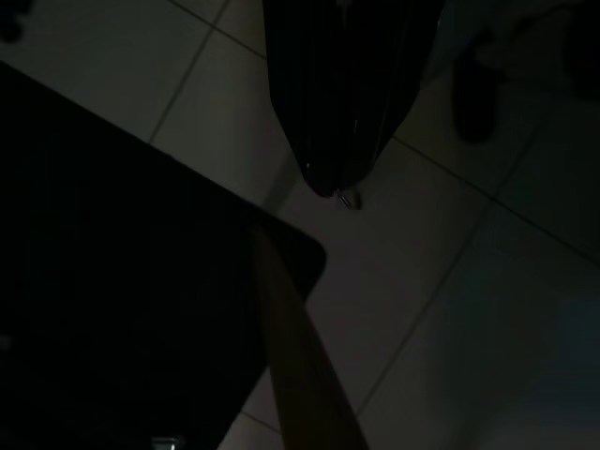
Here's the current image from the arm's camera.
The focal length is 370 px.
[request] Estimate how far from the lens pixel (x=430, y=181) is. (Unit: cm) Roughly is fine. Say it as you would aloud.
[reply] seventy centimetres
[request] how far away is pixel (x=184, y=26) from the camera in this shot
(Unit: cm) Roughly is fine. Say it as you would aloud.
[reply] sixty-nine centimetres
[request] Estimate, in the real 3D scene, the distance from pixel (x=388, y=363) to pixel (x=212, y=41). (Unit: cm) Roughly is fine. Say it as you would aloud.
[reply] seventy centimetres
